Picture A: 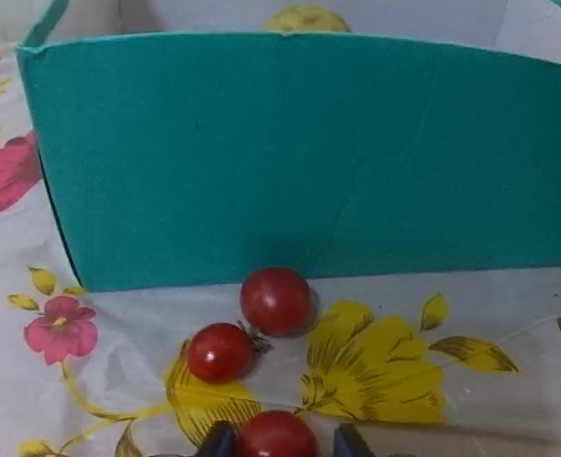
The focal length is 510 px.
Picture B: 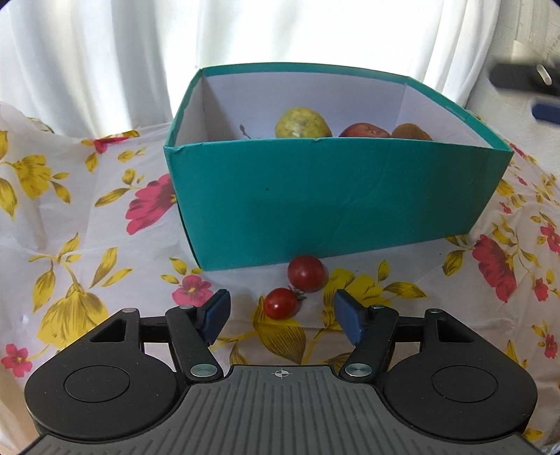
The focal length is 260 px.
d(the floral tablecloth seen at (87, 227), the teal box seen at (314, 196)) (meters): 0.241
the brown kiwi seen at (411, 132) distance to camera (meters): 0.226
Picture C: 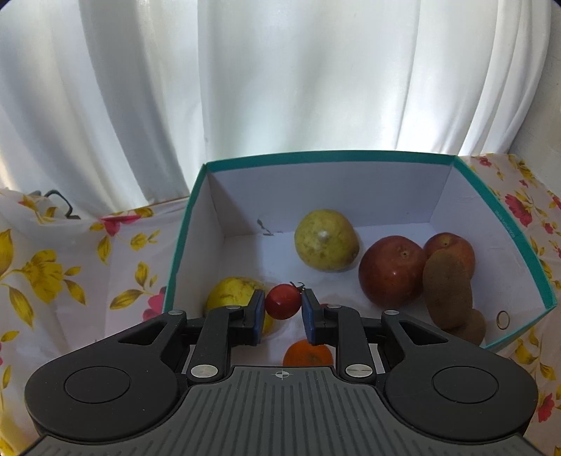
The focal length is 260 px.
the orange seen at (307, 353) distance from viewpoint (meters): 0.188
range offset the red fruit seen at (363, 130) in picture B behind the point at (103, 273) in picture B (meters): 0.074
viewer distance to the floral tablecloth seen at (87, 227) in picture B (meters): 0.227
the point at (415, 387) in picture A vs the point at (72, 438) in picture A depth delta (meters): 0.026
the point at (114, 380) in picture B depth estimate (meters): 0.049
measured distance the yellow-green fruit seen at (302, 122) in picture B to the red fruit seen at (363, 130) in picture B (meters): 0.068
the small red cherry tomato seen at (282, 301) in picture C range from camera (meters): 0.132
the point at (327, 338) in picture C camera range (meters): 0.096
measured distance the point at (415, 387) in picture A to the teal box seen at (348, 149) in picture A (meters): 0.092
